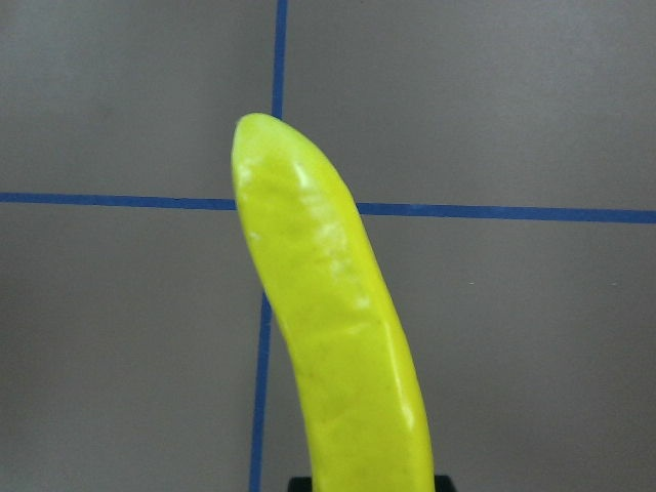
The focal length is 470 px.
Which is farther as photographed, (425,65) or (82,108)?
(82,108)

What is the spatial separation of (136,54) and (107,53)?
3.3 cm

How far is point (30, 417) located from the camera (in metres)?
0.451

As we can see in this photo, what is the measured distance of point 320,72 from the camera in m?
0.423

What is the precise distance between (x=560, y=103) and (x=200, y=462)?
16.95 inches

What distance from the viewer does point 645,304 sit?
1.180 feet

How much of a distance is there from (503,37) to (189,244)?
12.87 inches

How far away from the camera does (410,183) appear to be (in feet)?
1.314

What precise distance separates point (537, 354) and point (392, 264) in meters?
0.133

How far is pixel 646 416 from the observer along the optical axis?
1.159 feet

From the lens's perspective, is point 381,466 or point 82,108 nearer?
point 381,466

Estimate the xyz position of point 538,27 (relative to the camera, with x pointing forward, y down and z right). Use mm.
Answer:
(391, -180, 174)

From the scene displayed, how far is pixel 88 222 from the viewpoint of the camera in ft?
1.494

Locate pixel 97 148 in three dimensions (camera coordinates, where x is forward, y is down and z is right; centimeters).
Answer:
(46.0, -9.4, -22.4)

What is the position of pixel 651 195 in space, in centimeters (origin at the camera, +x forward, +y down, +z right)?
(36.5, -3.8, 25.0)

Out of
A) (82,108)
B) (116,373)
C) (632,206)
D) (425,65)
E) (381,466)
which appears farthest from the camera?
(82,108)

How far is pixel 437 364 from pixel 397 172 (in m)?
0.163

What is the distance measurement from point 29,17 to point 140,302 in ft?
1.059

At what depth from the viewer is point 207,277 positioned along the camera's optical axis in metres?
0.428

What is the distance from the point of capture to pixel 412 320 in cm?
39.1

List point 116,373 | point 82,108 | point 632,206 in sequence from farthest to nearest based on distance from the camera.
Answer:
point 82,108 → point 116,373 → point 632,206

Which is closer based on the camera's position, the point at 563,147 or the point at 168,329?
the point at 563,147

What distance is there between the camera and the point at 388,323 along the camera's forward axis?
135mm
